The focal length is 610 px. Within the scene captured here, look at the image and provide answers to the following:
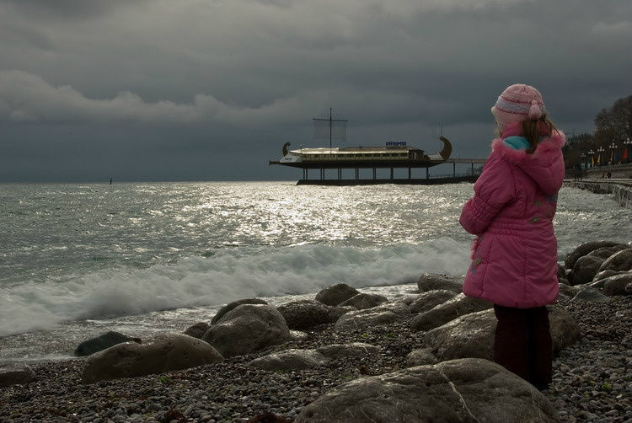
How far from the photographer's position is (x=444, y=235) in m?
22.6

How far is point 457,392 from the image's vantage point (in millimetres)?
2826

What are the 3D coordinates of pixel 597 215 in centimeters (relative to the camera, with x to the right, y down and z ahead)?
(1321, 18, 2850)

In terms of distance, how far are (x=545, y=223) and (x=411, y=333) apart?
2.76 metres

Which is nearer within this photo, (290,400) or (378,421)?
(378,421)

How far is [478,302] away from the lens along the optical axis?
6043 mm

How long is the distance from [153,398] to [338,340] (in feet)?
7.60

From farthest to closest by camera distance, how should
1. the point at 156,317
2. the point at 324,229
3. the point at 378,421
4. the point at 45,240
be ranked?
1. the point at 324,229
2. the point at 45,240
3. the point at 156,317
4. the point at 378,421

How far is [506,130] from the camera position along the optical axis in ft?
11.5

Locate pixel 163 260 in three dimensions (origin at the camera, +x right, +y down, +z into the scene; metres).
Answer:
(-4.21, 1.36, 16.72)

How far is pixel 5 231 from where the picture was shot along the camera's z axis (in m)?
25.9

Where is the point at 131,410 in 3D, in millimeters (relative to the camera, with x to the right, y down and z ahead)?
(-1129, 1222, 3729)

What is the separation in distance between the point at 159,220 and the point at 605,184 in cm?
3993

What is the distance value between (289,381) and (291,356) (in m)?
0.68

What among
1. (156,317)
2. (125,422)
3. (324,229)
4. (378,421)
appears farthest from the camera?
(324,229)

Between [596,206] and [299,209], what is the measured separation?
61.2ft

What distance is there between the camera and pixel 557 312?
4.75 m

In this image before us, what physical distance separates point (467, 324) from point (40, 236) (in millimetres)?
22895

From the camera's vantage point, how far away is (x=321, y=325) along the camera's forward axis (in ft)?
25.3

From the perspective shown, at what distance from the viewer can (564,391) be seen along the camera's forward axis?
11.4ft

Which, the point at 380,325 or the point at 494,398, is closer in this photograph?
the point at 494,398

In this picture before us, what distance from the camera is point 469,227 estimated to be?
11.2ft

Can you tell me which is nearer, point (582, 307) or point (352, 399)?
point (352, 399)
